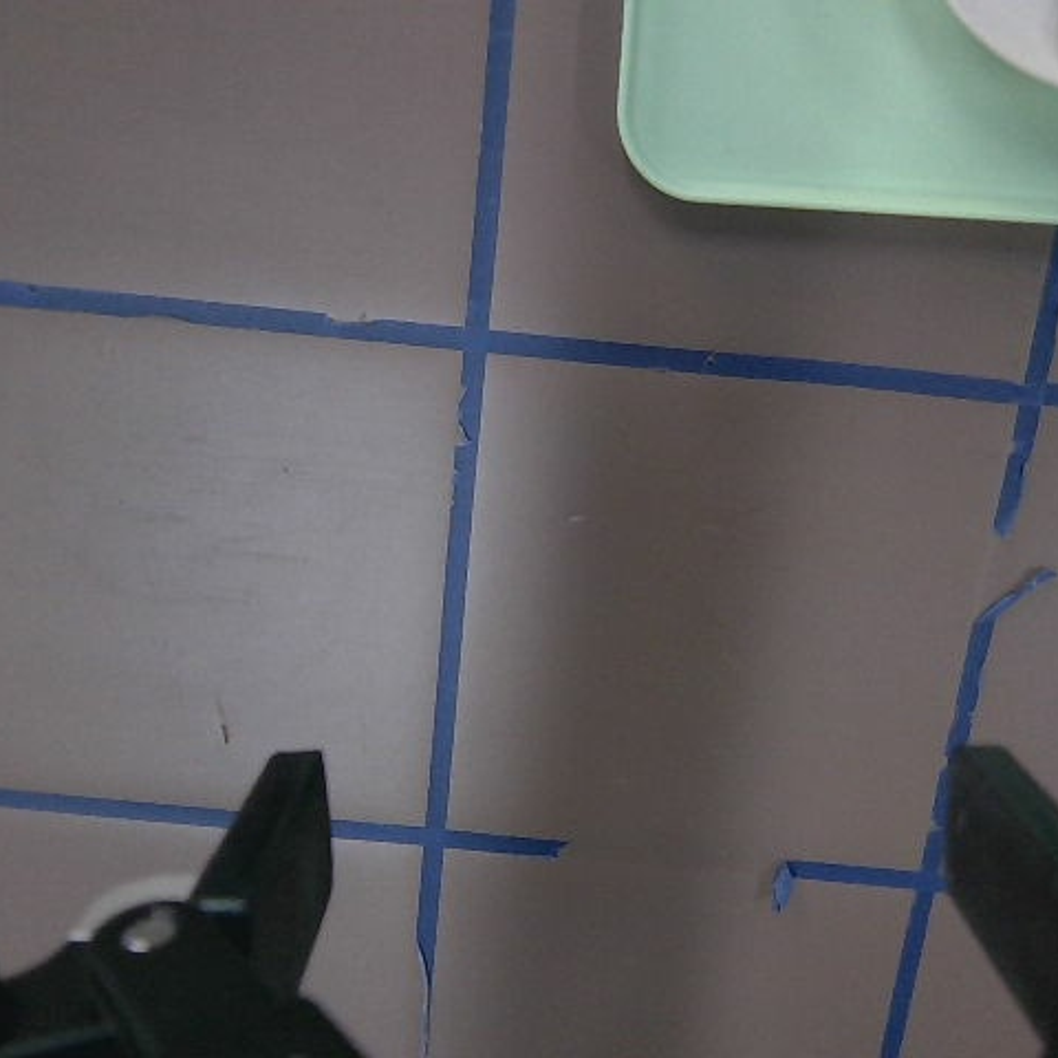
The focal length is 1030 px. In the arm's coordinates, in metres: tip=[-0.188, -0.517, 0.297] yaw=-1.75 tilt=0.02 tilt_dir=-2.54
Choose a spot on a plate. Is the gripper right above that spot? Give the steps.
Plate: at (1034, 34)
Going straight down, the gripper lands at: (594, 466)
Gap right in the picture: about 0.176 m
Gap up in the picture: about 0.170 m
Picture right, in the arm's axes = (cos(yaw), sin(yaw)) = (cos(-1.75), sin(-1.75)) = (-0.178, -0.984)
Picture up, in the arm's axes = (-sin(yaw), cos(yaw)) = (0.984, -0.178)
Move = gap right * picture right + gap up * picture up = 0.176 * (-0.178, -0.984) + 0.170 * (0.984, -0.178) = (0.136, -0.203) m
Target = tip + move = (-0.188, -0.517) + (0.136, -0.203) = (-0.052, -0.720) m
Distance to move = sqrt(0.136^2 + (-0.203)^2) = 0.244 m
Lined up (within 0.02 m)? 0.244 >= 0.02, so no
